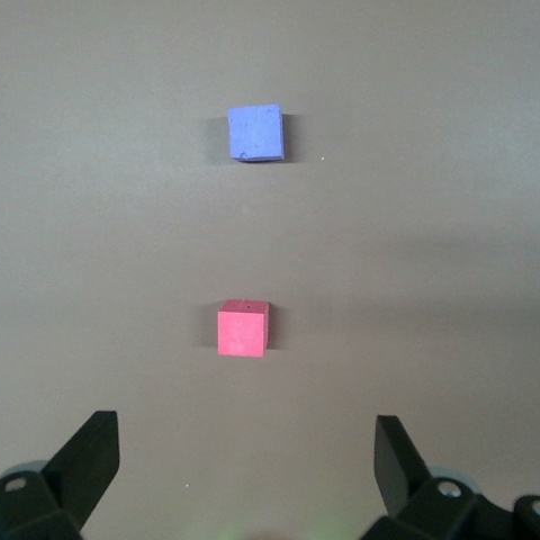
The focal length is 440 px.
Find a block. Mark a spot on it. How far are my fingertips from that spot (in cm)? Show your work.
Where the fingertips would meet: at (247, 439), depth ≈ 16.4 cm
Block: at (254, 124), depth ≈ 51.1 cm
Forward = object depth - fingertip depth = 51.1 - 16.4 = 34.7 cm
Right of the fingertips ≈ -1.3 cm
Down from the fingertips ≈ -23.9 cm
Distance = sqrt(forward^2 + right^2 + down^2) = sqrt(34.7^2 + (-1.3)^2 + (-23.9)^2) = 42.2 cm
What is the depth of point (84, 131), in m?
0.584
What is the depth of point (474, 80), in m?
0.536
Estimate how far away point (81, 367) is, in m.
0.654
